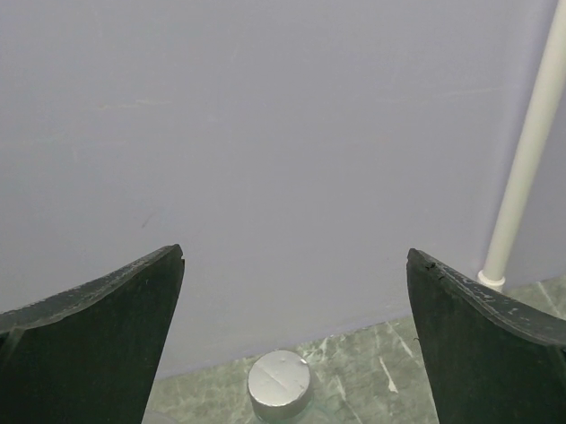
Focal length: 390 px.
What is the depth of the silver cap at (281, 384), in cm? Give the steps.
Real span ≈ 3.2 cm
Opposite edges: (248, 388), (311, 382)
Span in pixels = sqrt((311 - 248)^2 + (388 - 382)^2) = 63 px
Distance = focal length * real span / span in pixels = 390 * 3.2 / 63 = 19.8 cm
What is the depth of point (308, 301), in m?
0.476
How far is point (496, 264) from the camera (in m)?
0.494
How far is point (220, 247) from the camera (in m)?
0.410
